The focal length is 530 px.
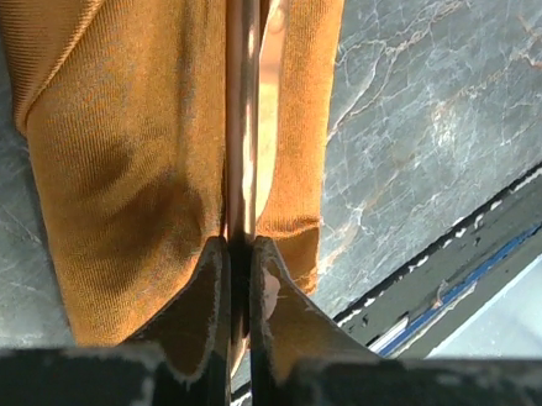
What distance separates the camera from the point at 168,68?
0.112 meters

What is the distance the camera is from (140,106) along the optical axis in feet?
0.361

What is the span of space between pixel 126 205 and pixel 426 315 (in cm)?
26.3

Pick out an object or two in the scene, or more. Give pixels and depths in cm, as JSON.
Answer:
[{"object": "slim coppery knife", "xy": [242, 69], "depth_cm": 11.3}]

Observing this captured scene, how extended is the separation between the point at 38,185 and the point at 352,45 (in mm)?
104

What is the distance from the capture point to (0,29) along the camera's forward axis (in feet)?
0.318

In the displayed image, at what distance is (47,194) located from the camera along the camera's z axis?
11.4 cm

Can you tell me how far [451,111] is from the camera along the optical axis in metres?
0.231

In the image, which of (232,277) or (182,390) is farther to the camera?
(232,277)

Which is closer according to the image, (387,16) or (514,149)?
(387,16)

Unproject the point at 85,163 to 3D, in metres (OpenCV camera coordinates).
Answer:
(-0.038, -0.008, 0.109)

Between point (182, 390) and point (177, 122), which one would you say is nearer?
point (182, 390)

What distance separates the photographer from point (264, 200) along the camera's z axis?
0.466 feet

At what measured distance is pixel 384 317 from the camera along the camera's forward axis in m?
0.302

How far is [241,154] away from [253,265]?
0.082ft

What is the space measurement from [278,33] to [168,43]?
26 mm

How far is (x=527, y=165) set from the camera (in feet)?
1.073

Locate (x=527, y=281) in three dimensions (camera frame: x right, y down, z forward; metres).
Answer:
(0.218, 0.067, 0.464)
